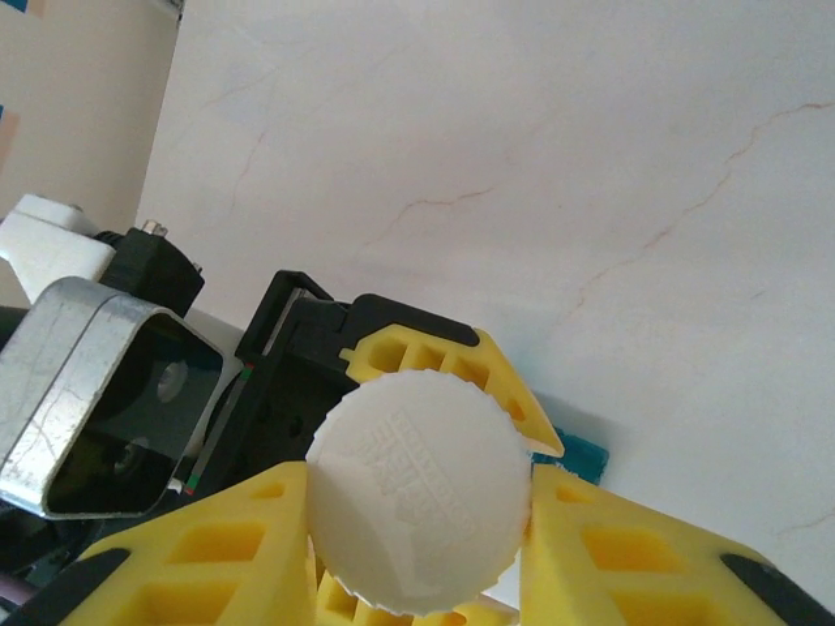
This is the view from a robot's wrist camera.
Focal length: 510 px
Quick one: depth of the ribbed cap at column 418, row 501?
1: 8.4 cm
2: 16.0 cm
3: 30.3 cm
1: 8.4 cm

